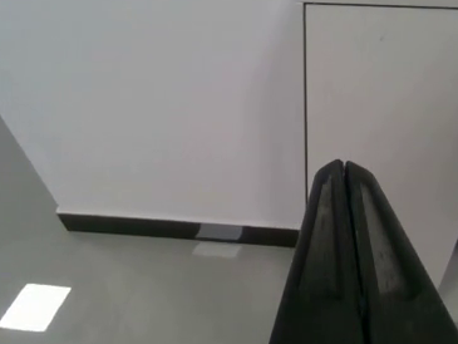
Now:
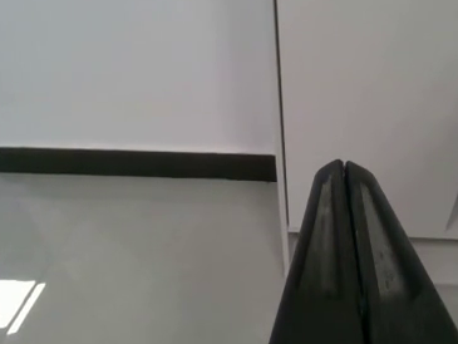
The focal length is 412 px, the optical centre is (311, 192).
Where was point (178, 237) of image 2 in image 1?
[220, 297]
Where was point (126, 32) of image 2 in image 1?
[184, 145]
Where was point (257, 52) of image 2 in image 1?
[286, 162]
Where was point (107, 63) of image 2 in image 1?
[167, 163]
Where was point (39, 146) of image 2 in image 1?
[107, 214]
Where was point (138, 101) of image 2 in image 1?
[190, 188]
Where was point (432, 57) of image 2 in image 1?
[414, 219]
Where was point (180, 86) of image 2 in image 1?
[223, 180]
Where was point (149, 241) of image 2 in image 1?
[197, 299]
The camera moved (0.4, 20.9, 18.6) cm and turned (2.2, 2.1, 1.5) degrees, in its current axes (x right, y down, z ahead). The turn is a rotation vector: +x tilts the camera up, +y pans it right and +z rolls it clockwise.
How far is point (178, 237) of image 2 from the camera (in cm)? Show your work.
Same point in image 1: (220, 297)
Lens distortion: small
Without the rotation = (220, 297) rotated by (-2.2, -2.1, -1.5) degrees = (206, 318)
Disparity in y = 318 - 237 = 81 px
Pixels from centre = 318 - 192 = 126 px
Depth = (focal length * move down - pixels from centre * move ahead) / disparity = (412 * 20.9 - 126 * 18.6) / 81 = (8610.8 - 2343.6) / 81 = 6267.2 / 81 = 77.4 cm
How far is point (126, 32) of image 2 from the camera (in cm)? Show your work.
Same point in image 1: (184, 145)
Lens distortion: small
Without the rotation = (184, 145) rotated by (-2.2, -2.1, -1.5) degrees = (167, 164)
Disparity in y = 164 - 32 = 132 px
Pixels from centre = 164 - 192 = -28 px
Depth = (focal length * move down - pixels from centre * move ahead) / disparity = (412 * 20.9 - (-28) * 18.6) / 132 = (8610.8 - (-520.8)) / 132 = 9131.6 / 132 = 69.2 cm
